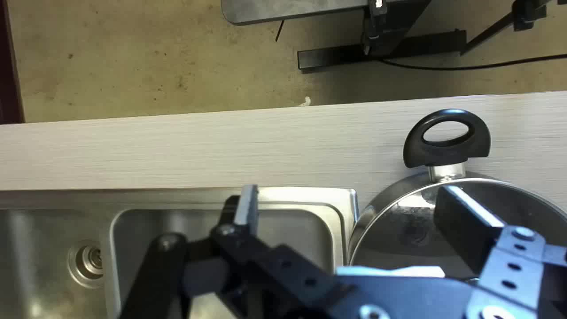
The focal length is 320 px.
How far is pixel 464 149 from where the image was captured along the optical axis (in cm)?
32.8

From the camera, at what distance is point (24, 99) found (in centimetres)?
176.1

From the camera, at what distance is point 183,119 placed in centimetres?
52.4

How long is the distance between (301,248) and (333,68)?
1.036 m

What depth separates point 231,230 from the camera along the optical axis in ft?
0.377

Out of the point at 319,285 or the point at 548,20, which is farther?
the point at 548,20

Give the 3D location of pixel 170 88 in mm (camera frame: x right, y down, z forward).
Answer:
(-547, -346, 1565)

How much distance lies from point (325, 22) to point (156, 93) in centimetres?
86.4

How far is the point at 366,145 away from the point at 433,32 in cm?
106.0

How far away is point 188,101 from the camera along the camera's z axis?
1.553 metres

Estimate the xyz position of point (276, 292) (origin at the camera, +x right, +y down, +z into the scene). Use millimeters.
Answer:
(-2, 35, 87)

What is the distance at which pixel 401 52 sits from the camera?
1301mm

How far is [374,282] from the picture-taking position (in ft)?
0.307

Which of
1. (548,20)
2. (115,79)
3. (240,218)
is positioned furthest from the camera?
(115,79)

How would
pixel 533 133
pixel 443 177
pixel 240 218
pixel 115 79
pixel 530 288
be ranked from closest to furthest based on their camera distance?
pixel 530 288 < pixel 240 218 < pixel 443 177 < pixel 533 133 < pixel 115 79

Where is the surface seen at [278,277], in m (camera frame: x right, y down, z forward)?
(-0.002, 0.031, 0.086)

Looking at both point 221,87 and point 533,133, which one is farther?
point 221,87

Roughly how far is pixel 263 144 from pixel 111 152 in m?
0.271

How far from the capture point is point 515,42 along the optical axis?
1.237 m

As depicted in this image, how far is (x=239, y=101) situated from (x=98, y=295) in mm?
949

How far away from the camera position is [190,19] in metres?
1.506

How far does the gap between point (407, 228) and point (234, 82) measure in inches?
49.88

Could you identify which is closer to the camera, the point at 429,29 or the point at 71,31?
the point at 429,29
